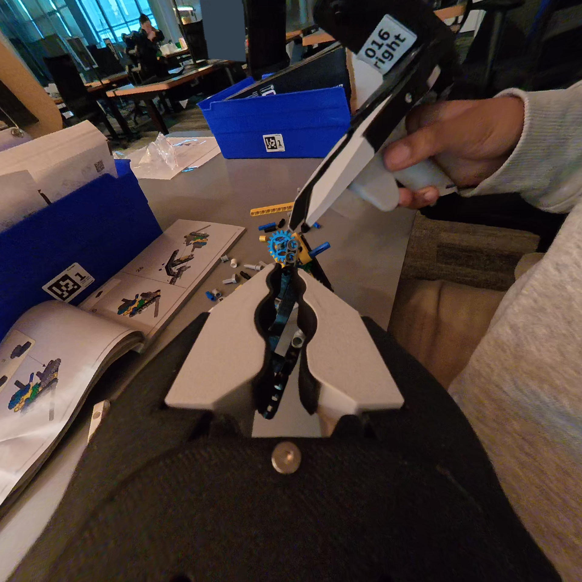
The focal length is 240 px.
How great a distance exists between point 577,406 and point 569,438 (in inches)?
0.52

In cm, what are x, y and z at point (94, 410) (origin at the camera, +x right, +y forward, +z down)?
(-15.3, 19.0, 9.3)

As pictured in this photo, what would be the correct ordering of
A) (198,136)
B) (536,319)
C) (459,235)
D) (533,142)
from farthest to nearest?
1. (459,235)
2. (198,136)
3. (533,142)
4. (536,319)

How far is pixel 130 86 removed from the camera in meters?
1.959

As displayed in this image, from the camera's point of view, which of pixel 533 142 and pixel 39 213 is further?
pixel 39 213

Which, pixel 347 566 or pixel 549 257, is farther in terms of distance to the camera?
pixel 549 257

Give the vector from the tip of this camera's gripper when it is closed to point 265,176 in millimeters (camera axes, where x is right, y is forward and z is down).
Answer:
(-45, 287, -192)

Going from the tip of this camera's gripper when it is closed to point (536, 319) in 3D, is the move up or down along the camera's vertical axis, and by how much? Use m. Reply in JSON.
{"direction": "down", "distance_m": 0.030}

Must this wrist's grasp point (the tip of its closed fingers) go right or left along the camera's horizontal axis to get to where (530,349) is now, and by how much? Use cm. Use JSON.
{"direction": "right", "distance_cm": 12.1}

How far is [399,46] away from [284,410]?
0.949 ft

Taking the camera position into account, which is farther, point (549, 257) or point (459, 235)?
point (459, 235)

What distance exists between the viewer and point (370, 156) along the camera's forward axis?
0.162 m

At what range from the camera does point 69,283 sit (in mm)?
269

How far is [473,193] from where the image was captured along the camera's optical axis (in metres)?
0.215

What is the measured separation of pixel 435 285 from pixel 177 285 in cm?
29.6

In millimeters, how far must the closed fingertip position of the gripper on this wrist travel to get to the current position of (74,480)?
124

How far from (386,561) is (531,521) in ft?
0.382

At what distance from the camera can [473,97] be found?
119.9cm

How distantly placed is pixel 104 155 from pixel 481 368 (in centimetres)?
38.9

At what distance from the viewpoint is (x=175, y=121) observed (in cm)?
377.6

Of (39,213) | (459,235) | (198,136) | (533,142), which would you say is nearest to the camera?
(533,142)

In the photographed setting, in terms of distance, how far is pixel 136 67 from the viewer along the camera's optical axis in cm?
187.4

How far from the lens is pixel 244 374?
71mm

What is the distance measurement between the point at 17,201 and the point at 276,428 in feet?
0.960

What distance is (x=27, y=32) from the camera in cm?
447.2

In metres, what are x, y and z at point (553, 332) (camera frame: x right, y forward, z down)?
(0.133, 0.123, 0.021)

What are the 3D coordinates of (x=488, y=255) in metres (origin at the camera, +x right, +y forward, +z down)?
(0.901, 1.114, -0.161)
